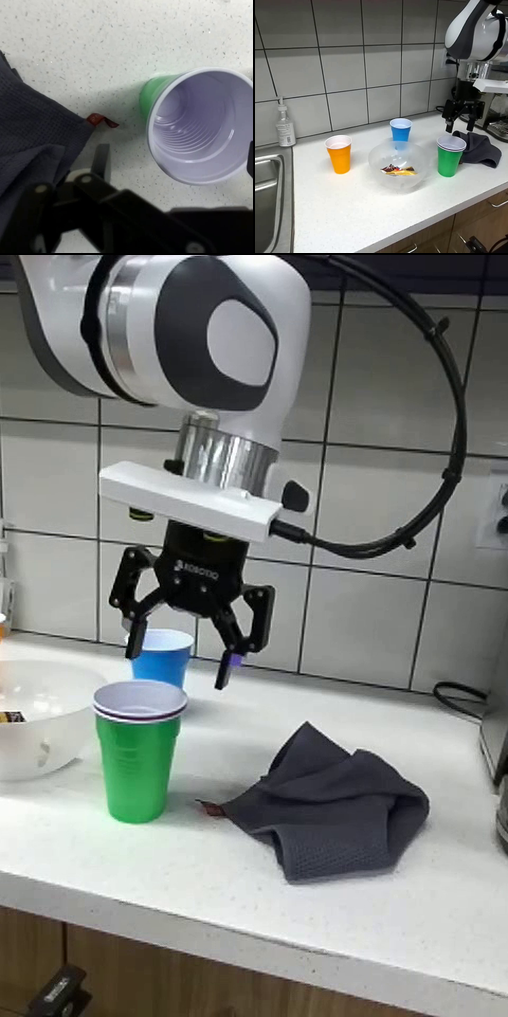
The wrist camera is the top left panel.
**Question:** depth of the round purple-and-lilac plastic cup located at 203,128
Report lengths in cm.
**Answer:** 25.2 cm

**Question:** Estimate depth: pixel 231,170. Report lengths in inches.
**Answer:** 7.9 in

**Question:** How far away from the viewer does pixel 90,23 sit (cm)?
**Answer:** 27.2 cm

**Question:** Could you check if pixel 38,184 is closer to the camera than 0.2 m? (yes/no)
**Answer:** yes

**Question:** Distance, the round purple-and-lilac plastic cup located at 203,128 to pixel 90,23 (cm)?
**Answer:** 15.9 cm

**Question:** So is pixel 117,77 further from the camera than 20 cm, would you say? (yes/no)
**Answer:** yes

